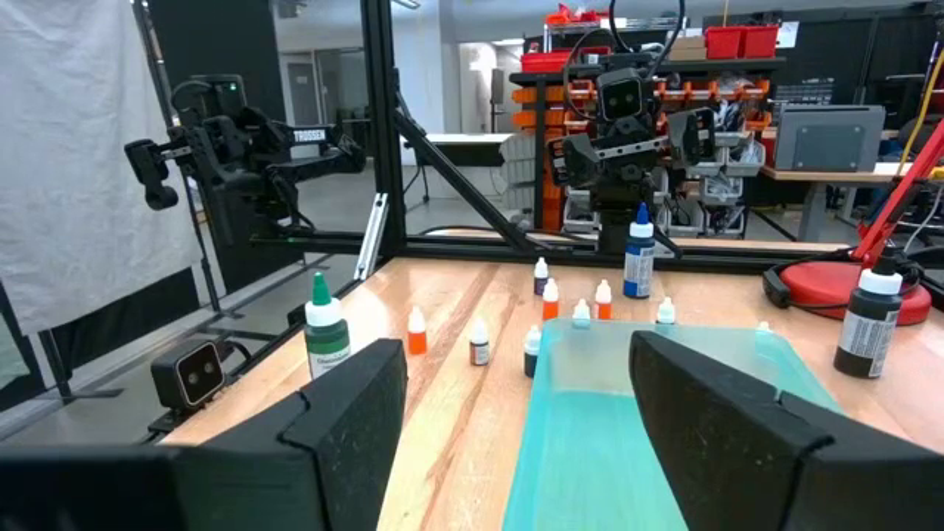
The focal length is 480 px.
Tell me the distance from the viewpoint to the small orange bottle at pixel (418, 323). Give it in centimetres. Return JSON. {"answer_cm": 49}
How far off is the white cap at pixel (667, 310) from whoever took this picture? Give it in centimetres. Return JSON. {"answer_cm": 50}
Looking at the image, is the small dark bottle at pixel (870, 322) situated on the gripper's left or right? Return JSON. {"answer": "right"}
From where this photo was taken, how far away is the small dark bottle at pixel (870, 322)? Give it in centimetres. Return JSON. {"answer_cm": 41}
